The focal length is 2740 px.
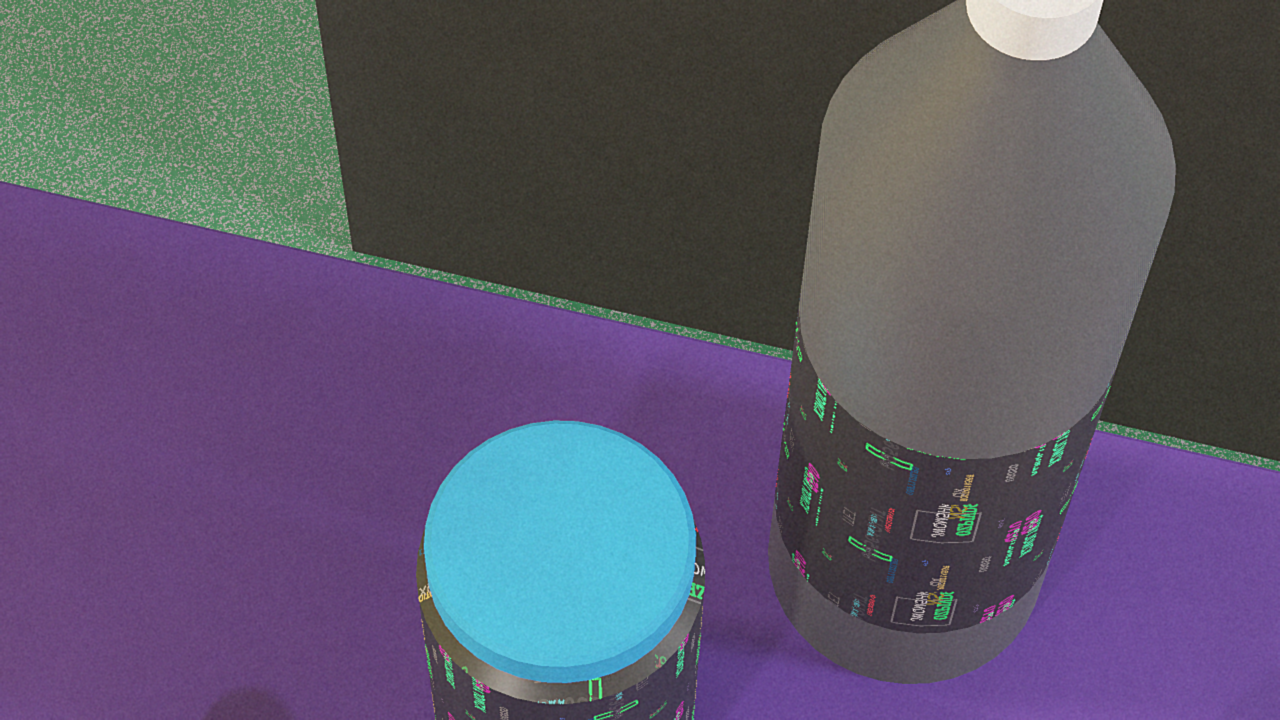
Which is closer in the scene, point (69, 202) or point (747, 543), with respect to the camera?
point (747, 543)

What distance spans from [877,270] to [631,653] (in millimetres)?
131

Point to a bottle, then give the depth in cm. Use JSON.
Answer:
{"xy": [959, 328], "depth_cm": 66.5}

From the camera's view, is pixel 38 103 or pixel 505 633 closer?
pixel 505 633

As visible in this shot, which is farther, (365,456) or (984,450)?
(365,456)

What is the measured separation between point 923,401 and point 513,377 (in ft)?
0.782

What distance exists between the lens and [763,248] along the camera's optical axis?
1531 mm

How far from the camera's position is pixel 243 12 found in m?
1.736

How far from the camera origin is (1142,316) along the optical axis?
149.4 centimetres

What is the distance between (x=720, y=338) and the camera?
1.625 meters

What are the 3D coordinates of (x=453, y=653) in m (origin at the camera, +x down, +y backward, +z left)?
(0.079, -0.738, 0.050)

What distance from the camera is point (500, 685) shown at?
0.734m

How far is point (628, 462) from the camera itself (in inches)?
29.38

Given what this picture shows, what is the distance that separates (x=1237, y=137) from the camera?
133.4 cm

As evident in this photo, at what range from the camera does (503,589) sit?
0.727 meters

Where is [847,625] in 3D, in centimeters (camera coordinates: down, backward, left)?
(8.1, -83.4, -6.3)

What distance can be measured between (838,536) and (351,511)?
178 millimetres

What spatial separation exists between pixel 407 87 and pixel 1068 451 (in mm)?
794
